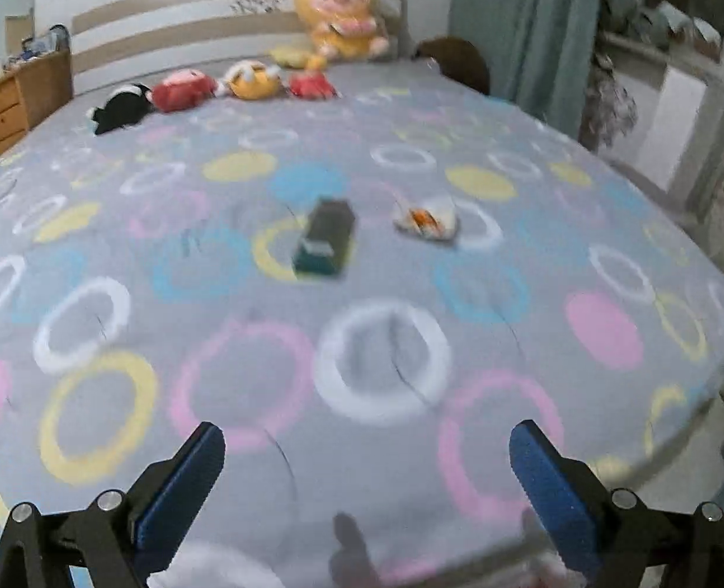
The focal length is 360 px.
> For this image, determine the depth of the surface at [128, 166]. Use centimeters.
51 centimeters.
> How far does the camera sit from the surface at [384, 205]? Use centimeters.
43 centimeters.
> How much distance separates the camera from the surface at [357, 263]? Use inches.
13 inches.
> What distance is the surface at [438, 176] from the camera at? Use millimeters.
510 millimeters.
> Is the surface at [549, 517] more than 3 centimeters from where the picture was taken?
Yes.
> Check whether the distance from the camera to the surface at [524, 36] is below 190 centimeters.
Yes.
